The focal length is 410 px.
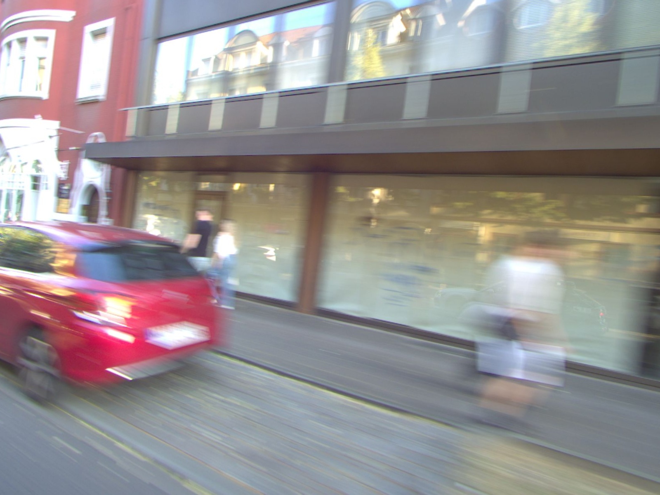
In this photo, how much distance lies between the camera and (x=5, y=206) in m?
14.5

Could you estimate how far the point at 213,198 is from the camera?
9524 millimetres

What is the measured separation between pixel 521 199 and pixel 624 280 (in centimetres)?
173

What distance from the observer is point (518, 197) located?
6.47 meters

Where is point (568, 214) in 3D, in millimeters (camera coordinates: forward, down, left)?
(6141, -458, -3475)

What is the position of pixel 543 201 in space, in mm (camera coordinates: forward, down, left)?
(6333, -666, -3207)

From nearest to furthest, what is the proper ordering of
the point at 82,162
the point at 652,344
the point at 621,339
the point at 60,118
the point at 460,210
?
the point at 621,339, the point at 460,210, the point at 652,344, the point at 82,162, the point at 60,118

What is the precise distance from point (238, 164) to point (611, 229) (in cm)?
640

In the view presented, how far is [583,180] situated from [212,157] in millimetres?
6331

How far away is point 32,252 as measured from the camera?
12.1 feet

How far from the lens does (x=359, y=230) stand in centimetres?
775

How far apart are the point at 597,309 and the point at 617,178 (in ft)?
5.91

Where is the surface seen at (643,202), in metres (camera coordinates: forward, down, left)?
(5.73, -0.58, -4.22)

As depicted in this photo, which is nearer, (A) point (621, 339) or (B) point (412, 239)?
(A) point (621, 339)

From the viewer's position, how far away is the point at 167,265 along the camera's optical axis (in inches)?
152

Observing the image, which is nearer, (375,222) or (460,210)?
(460,210)

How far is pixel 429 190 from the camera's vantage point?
713cm

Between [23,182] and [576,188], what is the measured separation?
53.6 ft

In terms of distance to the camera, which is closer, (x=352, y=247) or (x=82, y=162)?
(x=352, y=247)

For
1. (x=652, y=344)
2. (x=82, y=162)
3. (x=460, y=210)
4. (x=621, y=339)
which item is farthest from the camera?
(x=82, y=162)

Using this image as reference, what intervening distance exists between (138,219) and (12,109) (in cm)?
705

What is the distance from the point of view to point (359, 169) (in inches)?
293

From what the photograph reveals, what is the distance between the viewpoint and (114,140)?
11214 mm
